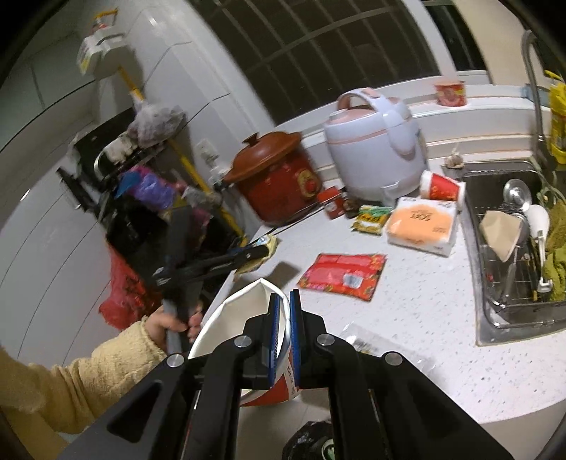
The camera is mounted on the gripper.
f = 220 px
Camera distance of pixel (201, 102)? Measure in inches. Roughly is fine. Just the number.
23
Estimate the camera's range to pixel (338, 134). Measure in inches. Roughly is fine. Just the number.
14
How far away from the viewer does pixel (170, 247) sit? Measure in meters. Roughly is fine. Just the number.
0.24
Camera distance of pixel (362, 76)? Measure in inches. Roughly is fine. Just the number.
23
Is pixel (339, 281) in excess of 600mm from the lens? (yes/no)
no
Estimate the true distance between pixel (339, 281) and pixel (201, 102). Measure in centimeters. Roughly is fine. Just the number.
70
